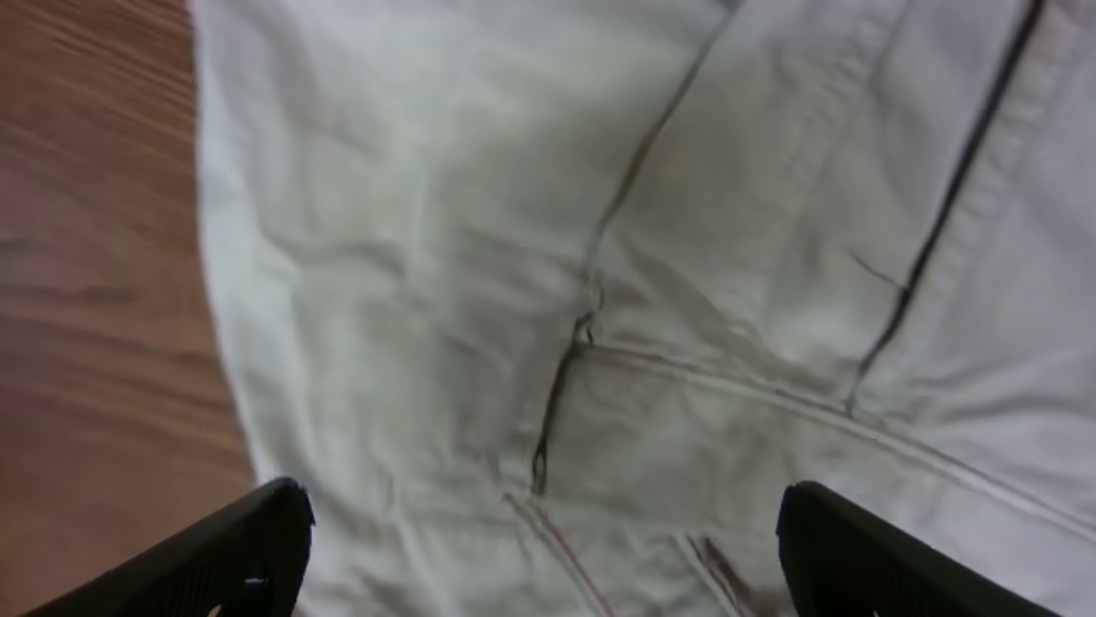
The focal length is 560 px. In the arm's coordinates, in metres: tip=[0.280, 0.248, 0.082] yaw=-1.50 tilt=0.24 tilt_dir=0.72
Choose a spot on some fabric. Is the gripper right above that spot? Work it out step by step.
Fabric: at (648, 249)
Going straight down, the gripper lands at: (584, 350)
Offset right in the image ~ 0.018 m
Offset up in the image ~ 0.033 m
Image right, in the arm's axes = (cos(yaw), sin(yaw)) = (cos(-1.50), sin(-1.50)) = (0.071, -0.997)
Image up, in the arm's axes = (-sin(yaw), cos(yaw)) = (0.997, 0.071)
Move = offset right * image right + offset up * image up = 0.018 * (0.071, -0.997) + 0.033 * (0.997, 0.071) = (0.034, -0.016) m
New position = tip + move = (0.280, 0.248) + (0.034, -0.016) = (0.314, 0.232) m
Length of the move = sqrt(0.034**2 + (-0.016)**2) = 0.038 m
Lined up (within 0.02 m)? 0.038 >= 0.02, so no
